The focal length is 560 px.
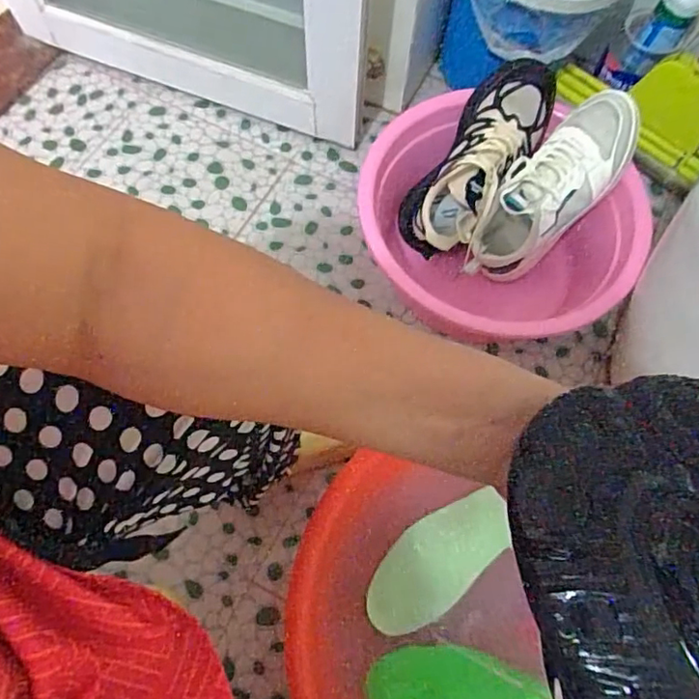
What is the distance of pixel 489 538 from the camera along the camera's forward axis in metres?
0.664

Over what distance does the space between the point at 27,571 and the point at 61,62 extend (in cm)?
104.3

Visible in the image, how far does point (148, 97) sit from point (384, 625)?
956mm

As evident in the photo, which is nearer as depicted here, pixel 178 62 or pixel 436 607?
pixel 436 607

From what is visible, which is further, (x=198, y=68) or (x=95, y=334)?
(x=198, y=68)

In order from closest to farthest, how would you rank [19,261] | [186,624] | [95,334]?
1. [19,261]
2. [95,334]
3. [186,624]

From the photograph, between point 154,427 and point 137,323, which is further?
point 154,427

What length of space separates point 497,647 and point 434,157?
27.56 inches

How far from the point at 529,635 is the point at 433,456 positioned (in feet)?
1.577

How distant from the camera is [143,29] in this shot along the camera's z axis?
0.935 meters

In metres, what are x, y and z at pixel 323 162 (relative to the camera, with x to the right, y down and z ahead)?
(-0.045, -0.325, 0.980)

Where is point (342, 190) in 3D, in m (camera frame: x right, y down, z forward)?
(-0.012, -0.271, 0.960)

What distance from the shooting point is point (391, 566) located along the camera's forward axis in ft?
2.189

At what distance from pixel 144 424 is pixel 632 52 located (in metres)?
1.028

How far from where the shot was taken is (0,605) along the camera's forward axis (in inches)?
12.42

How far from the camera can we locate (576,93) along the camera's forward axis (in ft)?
3.274

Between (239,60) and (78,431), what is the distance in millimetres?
785

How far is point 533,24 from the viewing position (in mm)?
850

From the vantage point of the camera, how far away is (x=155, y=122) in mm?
1020

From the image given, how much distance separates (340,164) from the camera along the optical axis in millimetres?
997

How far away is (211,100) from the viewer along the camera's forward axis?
3.323 ft

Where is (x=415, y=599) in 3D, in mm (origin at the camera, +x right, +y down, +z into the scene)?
(77, 291, 655)

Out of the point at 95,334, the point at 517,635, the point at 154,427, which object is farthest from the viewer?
the point at 517,635
